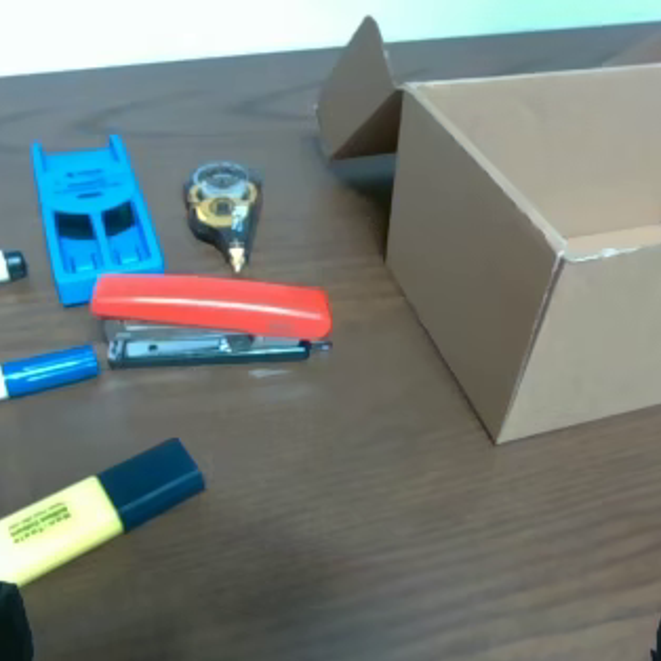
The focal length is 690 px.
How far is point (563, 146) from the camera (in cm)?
36.0
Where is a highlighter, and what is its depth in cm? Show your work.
Location: (53, 529)
Endpoints: (13, 515), (41, 574)
Apparent size = sqrt((41 - 13)**2 + (574 - 515)**2) = 65 px
Physical size ~ 2.3 cm
Distance = focal length * physical size / apparent size = 690 * 2.3 / 65 = 24.4 cm
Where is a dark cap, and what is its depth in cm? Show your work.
Location: (152, 481)
Endpoints: (113, 502), (194, 462)
Apparent size = sqrt((194 - 113)**2 + (502 - 462)**2) = 90 px
Physical size ~ 3.2 cm
Distance = focal length * physical size / apparent size = 690 * 3.2 / 90 = 24.5 cm
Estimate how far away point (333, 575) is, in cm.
24.5
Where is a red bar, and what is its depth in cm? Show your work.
Location: (264, 308)
Endpoints: (96, 290), (329, 316)
Apparent size = sqrt((329 - 96)**2 + (316 - 290)**2) = 234 px
Physical size ~ 10.0 cm
Distance = focal length * physical size / apparent size = 690 * 10.0 / 234 = 29.5 cm
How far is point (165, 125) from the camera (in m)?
0.481
